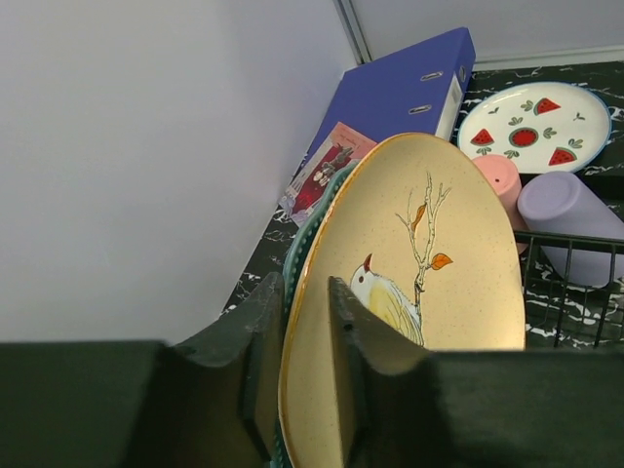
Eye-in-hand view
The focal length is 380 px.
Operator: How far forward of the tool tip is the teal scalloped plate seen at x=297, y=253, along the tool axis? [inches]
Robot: 0.4 in in the pointing direction.
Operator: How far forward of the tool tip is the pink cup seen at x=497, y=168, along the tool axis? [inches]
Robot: 9.8 in in the pointing direction.
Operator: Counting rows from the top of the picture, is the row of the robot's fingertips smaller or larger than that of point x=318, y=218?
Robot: The row number is larger for the robot's fingertips.
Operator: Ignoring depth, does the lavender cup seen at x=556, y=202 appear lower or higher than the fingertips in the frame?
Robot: The lavender cup seen at x=556, y=202 is higher in the frame.
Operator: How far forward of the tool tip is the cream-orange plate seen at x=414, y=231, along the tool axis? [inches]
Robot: 2.3 in in the pointing direction.
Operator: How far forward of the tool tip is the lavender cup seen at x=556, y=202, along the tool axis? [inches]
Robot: 7.5 in in the pointing direction.
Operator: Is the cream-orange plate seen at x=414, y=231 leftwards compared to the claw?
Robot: No.
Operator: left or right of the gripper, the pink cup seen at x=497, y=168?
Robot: It's right for the pink cup seen at x=497, y=168.
